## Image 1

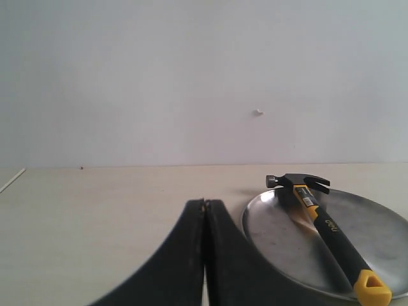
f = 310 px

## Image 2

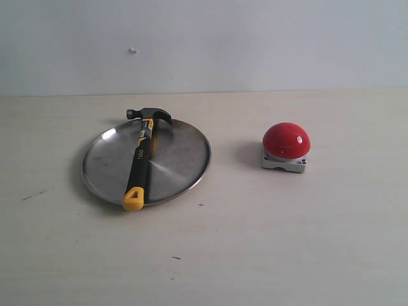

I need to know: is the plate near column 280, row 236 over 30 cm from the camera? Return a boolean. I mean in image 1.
true
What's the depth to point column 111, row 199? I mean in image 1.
58.0 cm
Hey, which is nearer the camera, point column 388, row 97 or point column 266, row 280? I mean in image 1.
point column 266, row 280
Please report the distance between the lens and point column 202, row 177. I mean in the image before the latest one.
65.9 cm
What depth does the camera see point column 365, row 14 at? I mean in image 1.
59.7 cm
